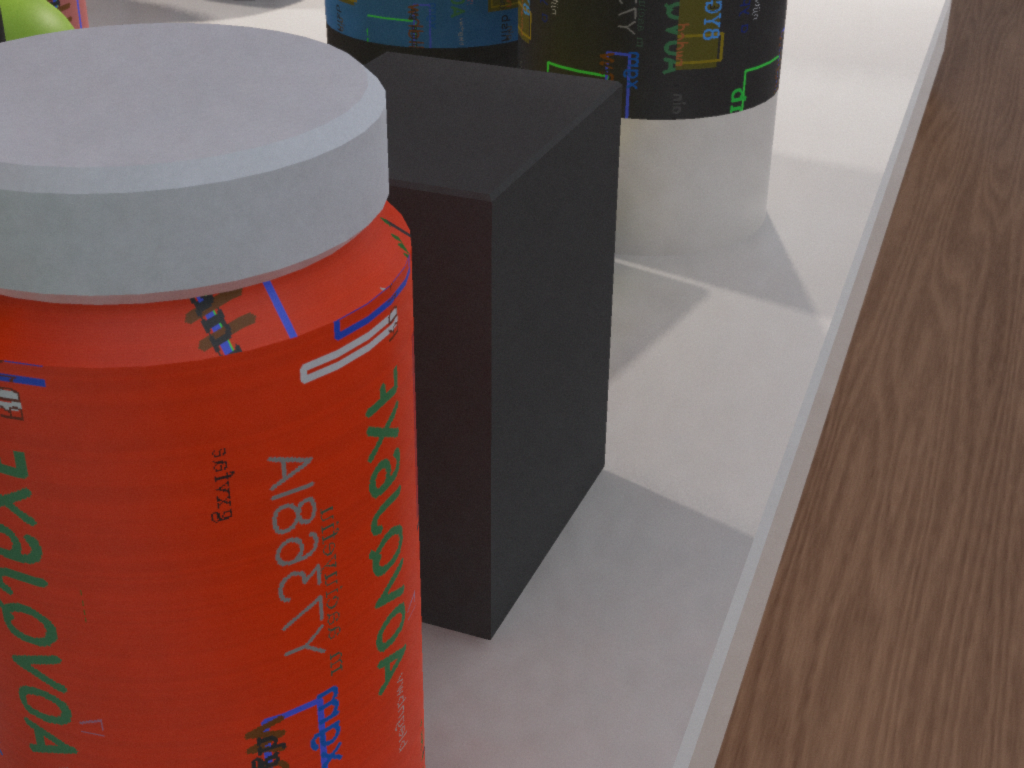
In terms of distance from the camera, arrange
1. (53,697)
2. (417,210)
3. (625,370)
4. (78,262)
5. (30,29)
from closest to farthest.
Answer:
1. (78,262)
2. (53,697)
3. (417,210)
4. (625,370)
5. (30,29)

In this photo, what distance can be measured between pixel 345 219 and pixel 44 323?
0.033 meters

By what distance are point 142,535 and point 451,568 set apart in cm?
10.4

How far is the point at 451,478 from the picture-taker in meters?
0.248

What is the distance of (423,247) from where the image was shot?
229mm

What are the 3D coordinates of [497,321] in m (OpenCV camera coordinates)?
(-0.002, -0.010, 0.233)

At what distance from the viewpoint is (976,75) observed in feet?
10.758

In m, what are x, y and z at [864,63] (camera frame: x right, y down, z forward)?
(0.140, -0.127, 0.577)

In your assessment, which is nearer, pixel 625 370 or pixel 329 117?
pixel 329 117

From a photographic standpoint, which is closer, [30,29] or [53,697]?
[53,697]

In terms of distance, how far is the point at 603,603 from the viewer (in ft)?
0.894

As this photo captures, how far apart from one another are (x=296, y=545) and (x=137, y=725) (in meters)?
0.030

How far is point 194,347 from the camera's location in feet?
0.495

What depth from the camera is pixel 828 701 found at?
1449 millimetres

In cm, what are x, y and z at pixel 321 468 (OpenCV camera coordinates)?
(-2.2, 1.0, 16.5)

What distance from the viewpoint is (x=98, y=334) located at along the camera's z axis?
0.150m

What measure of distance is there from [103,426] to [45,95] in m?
0.039

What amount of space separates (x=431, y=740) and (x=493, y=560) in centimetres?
3.3

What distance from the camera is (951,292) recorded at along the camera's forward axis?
2.281 metres

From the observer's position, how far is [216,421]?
0.507 feet

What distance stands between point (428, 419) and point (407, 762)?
2.46 inches

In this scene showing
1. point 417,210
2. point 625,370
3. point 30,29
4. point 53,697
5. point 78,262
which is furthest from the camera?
point 30,29

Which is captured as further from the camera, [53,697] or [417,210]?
[417,210]
